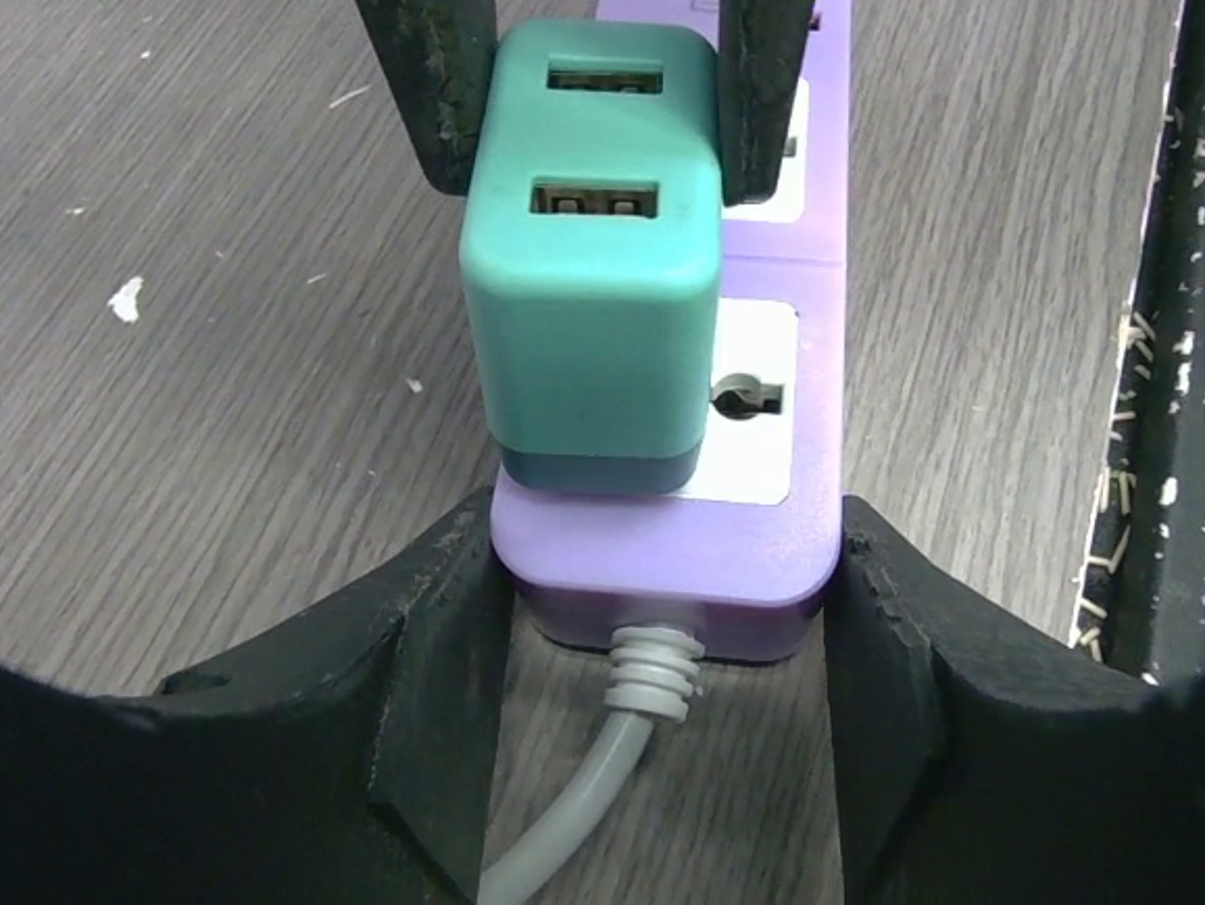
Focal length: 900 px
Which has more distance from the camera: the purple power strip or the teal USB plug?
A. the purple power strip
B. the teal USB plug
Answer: A
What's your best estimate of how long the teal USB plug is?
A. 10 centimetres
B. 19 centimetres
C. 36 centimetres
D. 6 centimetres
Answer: D
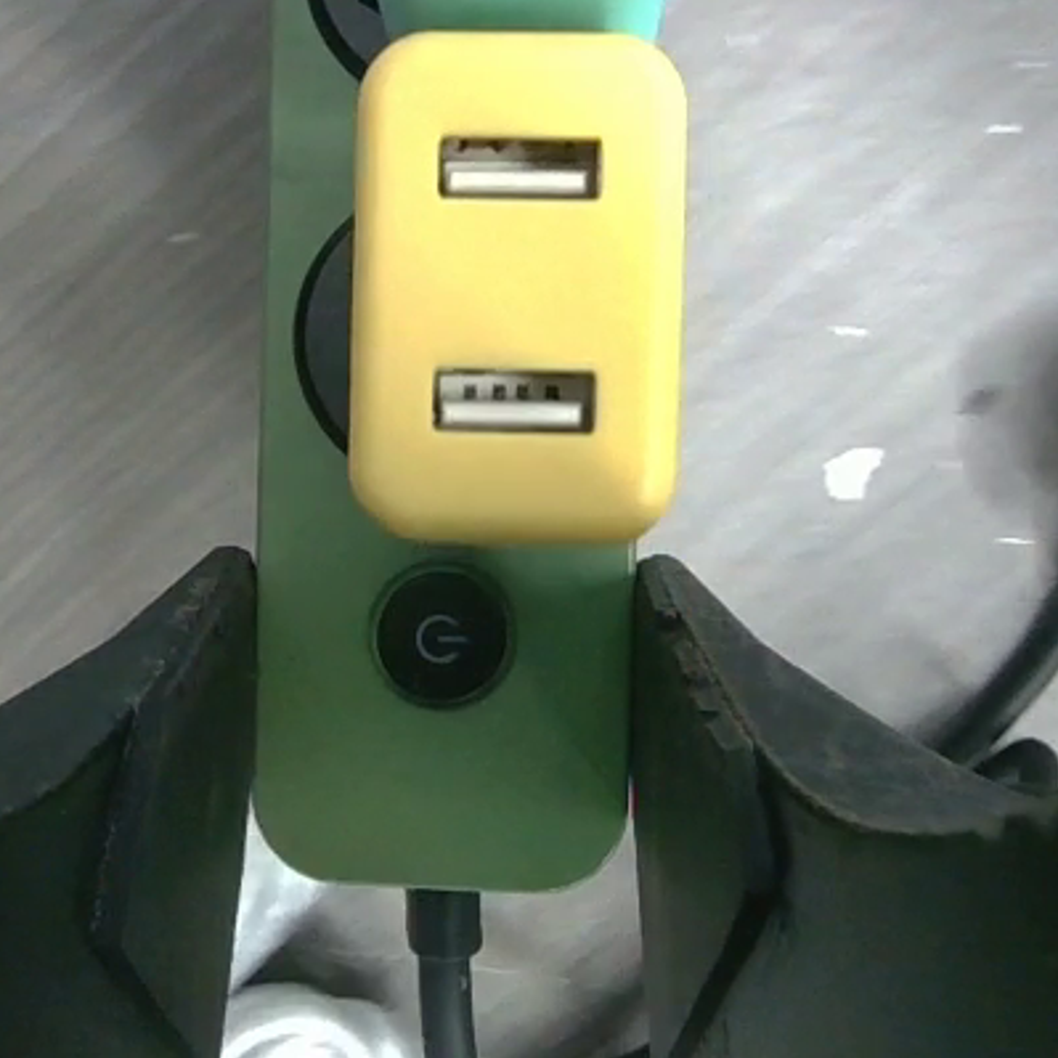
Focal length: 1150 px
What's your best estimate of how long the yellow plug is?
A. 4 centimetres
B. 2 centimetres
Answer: A
